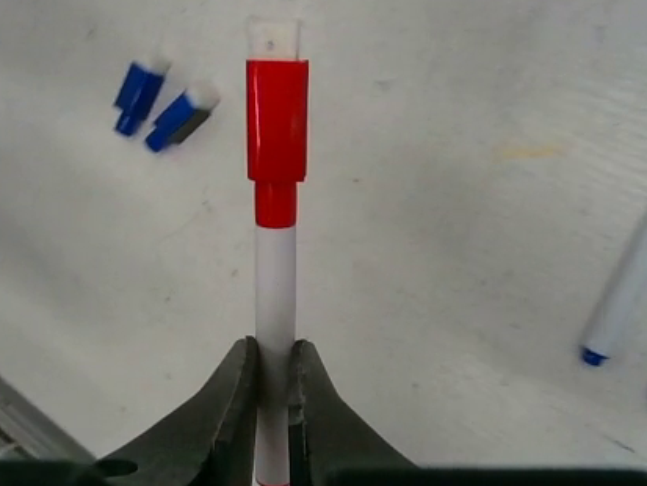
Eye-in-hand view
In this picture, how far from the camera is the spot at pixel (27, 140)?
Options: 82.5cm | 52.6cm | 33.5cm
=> 33.5cm
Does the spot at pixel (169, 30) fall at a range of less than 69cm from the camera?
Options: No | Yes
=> Yes
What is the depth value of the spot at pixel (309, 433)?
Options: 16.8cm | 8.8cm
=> 8.8cm
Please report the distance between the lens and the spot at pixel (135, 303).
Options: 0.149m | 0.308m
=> 0.308m
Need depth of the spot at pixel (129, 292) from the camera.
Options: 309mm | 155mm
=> 309mm
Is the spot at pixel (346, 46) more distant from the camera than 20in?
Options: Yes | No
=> No
